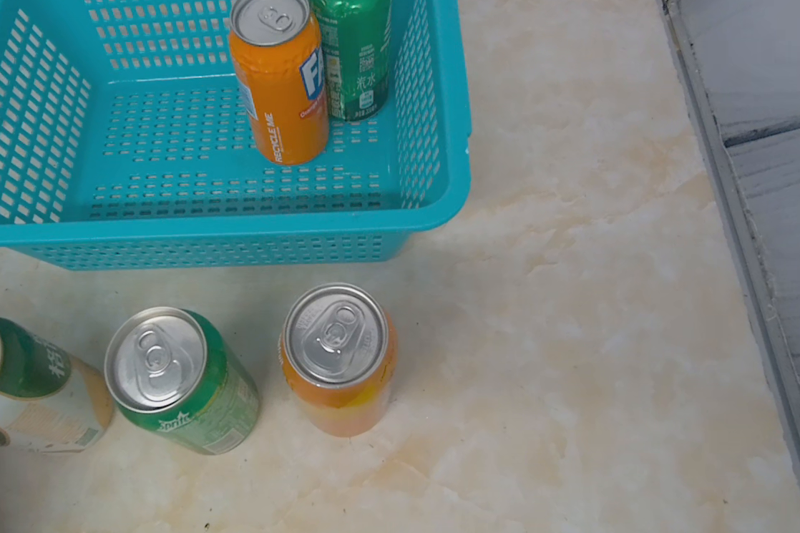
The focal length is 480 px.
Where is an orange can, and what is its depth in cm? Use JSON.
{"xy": [275, 31], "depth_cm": 31.5}
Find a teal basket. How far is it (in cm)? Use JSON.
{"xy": [98, 163], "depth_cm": 43.2}
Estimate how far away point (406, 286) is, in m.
0.372
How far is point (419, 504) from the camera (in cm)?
31.9
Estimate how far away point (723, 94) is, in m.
0.428
